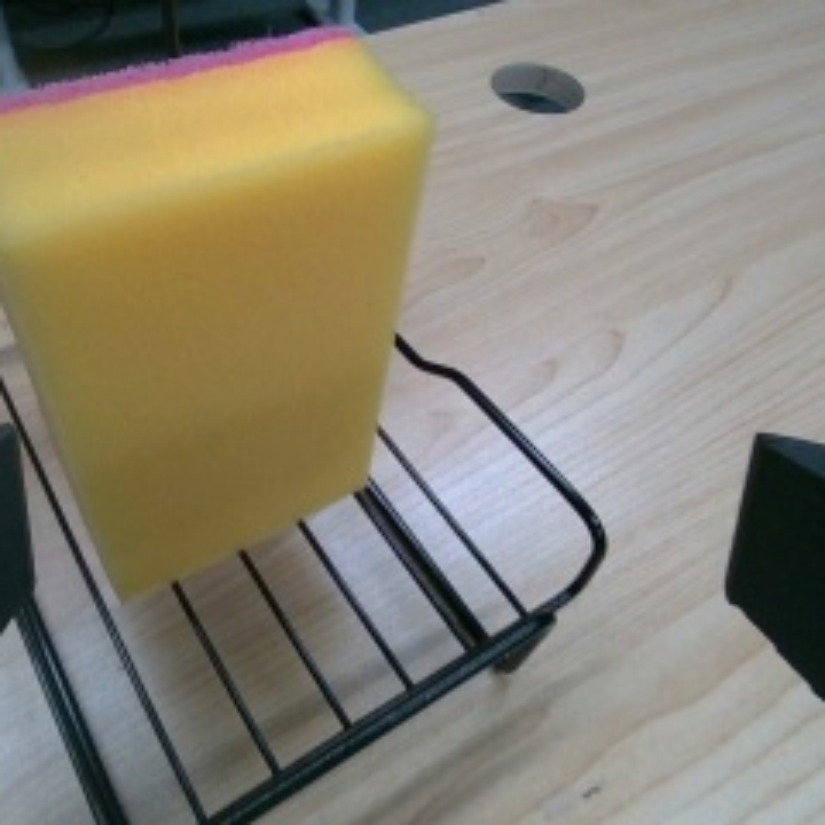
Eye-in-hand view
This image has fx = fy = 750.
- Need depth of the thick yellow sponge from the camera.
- The thick yellow sponge sits about 4.1 inches away.
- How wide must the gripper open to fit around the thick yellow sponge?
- Best guess: 2.6 inches.
